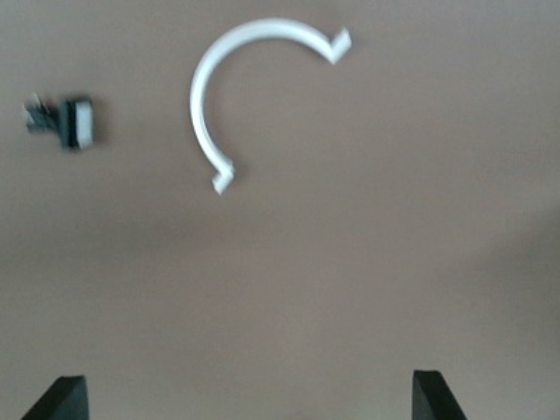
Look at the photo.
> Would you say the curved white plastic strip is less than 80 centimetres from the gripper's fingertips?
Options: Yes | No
Yes
